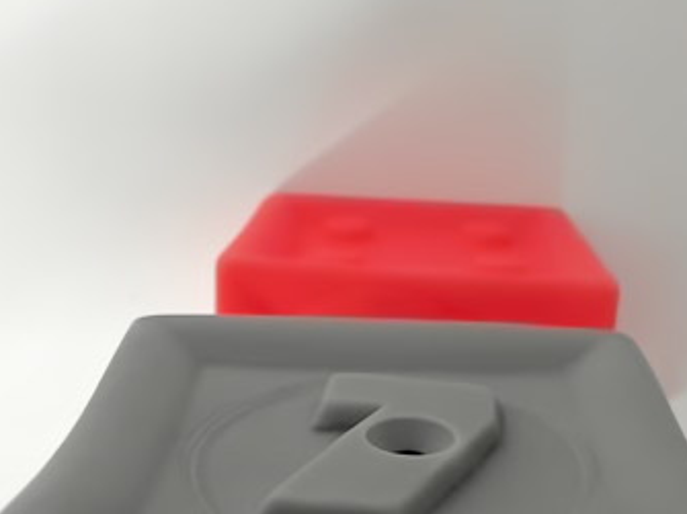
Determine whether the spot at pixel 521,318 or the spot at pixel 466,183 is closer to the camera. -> Closer: the spot at pixel 521,318
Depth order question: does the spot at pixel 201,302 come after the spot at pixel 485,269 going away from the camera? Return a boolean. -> True
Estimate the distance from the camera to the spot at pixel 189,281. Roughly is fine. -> Somewhere near 19cm.
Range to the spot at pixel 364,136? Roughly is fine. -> Its depth is about 19cm.
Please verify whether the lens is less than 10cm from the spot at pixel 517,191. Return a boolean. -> False
